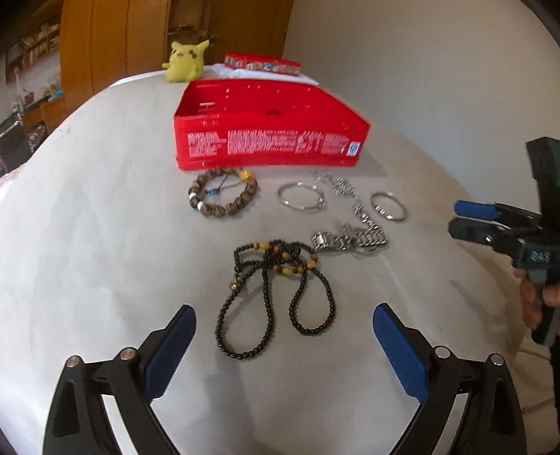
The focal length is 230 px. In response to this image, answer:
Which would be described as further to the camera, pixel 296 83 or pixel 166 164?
pixel 296 83

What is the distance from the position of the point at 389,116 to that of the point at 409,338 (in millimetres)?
1397

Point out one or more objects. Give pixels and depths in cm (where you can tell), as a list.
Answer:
- silver bangle (301, 198)
- silver watch (350, 238): 20.0 cm
- brown bead bracelet (222, 192)
- silver chain (336, 183)
- small red tin (262, 64): 65.4 cm
- black bead necklace (276, 256)

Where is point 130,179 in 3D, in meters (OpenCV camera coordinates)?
(-0.176, -0.059, 0.218)

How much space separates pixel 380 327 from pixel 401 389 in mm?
77

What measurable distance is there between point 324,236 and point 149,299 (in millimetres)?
150

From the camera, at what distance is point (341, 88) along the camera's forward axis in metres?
1.446

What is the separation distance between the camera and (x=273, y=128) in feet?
0.773

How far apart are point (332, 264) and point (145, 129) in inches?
14.38

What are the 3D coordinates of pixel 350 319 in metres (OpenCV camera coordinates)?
(0.052, 0.067, 0.149)

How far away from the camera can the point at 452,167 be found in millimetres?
819

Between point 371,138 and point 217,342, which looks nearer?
point 217,342

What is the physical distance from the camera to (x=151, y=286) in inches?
5.57

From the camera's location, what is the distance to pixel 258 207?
0.704 ft

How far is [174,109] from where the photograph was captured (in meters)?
0.387

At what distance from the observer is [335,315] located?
15.0 centimetres

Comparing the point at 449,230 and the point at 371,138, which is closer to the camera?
the point at 449,230

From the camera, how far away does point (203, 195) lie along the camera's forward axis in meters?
0.211
